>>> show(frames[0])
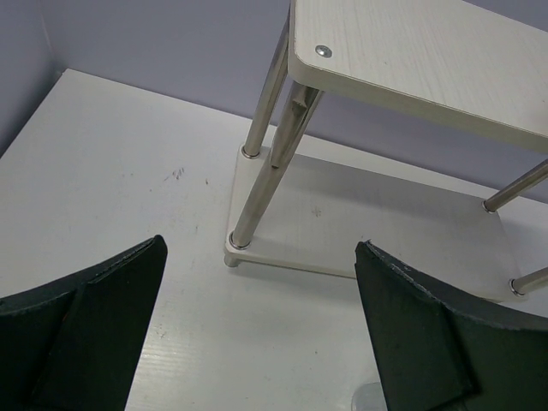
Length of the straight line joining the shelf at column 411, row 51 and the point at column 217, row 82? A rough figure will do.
42 cm.

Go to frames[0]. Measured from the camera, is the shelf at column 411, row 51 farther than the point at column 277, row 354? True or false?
False.

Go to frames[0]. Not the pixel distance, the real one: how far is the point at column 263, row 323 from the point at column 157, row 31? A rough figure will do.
49 cm.

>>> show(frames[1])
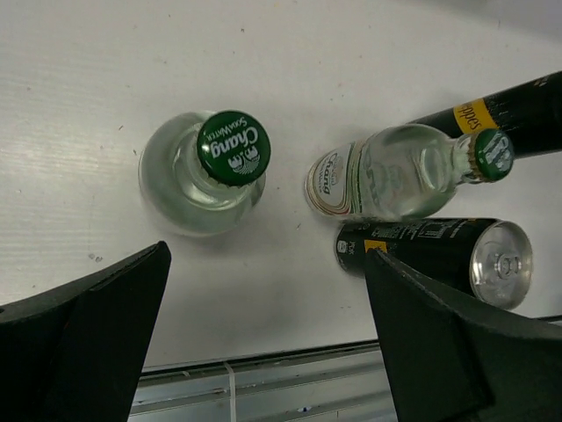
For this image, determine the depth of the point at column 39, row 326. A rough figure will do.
7 cm.

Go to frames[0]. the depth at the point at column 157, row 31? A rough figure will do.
54 cm.

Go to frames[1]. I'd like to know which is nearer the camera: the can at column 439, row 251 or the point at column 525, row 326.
The point at column 525, row 326.

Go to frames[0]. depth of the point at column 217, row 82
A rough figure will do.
61 cm.

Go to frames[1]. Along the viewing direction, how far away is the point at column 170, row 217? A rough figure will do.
15 cm.

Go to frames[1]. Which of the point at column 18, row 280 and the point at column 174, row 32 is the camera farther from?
The point at column 174, row 32.

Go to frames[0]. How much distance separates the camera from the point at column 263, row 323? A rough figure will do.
47 cm.

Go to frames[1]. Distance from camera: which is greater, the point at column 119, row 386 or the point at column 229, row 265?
The point at column 229, row 265.

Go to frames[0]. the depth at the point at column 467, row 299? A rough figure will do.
8 cm.

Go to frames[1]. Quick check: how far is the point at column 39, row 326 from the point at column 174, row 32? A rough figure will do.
27 cm.

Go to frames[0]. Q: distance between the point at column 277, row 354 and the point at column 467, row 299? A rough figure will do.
41 cm.

